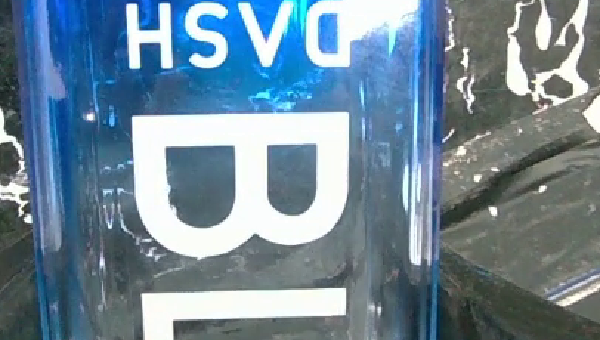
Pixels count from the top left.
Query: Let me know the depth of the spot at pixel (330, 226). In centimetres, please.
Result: The spot at pixel (330, 226) sits about 9.0 cm away.
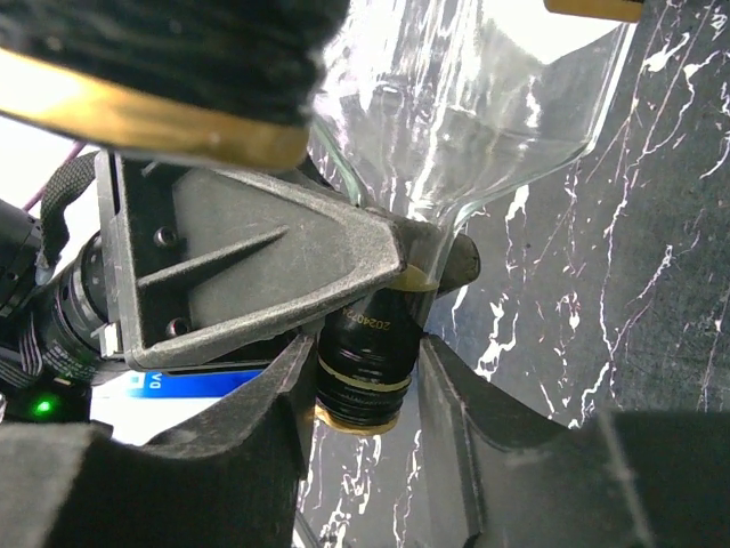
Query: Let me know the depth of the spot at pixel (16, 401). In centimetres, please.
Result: The spot at pixel (16, 401) sits about 21.2 cm away.
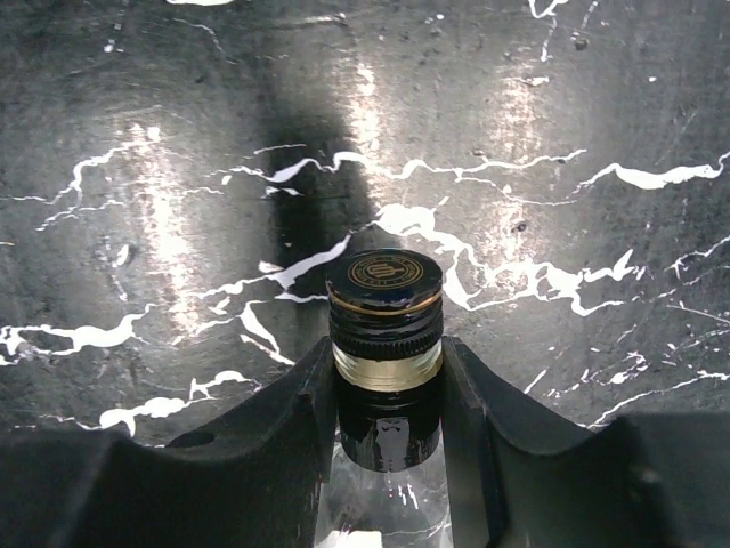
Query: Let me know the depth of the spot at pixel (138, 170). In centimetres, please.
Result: The spot at pixel (138, 170) sits about 15.2 cm away.
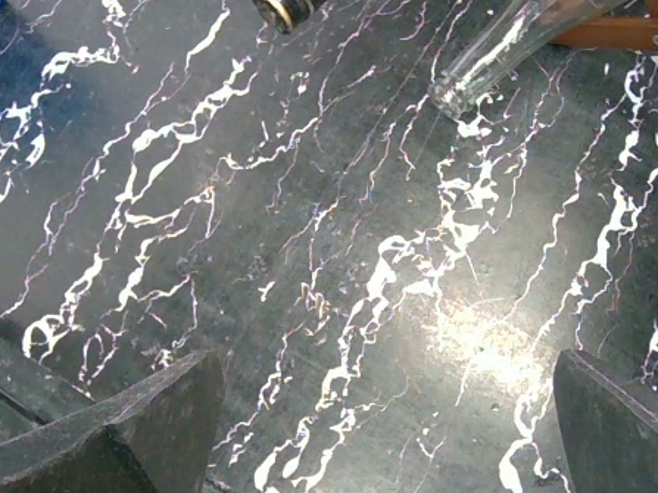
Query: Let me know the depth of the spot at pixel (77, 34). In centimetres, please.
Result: The spot at pixel (77, 34) sits about 56.4 cm away.
